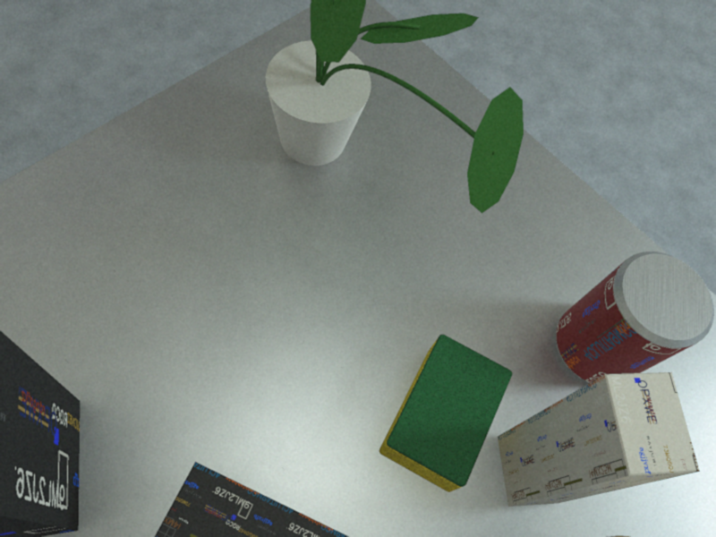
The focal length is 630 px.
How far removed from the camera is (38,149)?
134.9 centimetres

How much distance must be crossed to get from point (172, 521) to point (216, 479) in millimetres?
35

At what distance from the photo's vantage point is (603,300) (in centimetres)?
46.1

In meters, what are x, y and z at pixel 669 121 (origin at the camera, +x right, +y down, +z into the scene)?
(0.796, -0.376, 1.615)

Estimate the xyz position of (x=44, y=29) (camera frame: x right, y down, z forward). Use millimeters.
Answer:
(-738, -563, 1488)

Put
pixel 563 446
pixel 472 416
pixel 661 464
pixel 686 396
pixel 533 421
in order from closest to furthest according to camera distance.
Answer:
pixel 661 464 → pixel 563 446 → pixel 533 421 → pixel 472 416 → pixel 686 396

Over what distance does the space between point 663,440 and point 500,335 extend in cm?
21.6

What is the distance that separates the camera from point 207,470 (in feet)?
1.318

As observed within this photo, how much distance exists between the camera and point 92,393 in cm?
47.5

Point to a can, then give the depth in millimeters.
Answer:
(635,318), 435 millimeters

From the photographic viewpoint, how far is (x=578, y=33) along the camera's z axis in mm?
1709

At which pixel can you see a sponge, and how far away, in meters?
(447, 413), 0.460 meters

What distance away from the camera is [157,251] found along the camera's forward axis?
53.0cm

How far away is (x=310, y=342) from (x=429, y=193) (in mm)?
183

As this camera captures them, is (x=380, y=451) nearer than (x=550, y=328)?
Yes

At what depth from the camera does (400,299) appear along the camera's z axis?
1.770ft

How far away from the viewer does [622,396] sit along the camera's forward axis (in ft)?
1.097

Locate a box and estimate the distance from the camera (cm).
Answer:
[599, 441], 34.5 cm

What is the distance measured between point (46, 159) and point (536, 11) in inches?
59.92

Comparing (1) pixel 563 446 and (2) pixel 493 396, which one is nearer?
(1) pixel 563 446
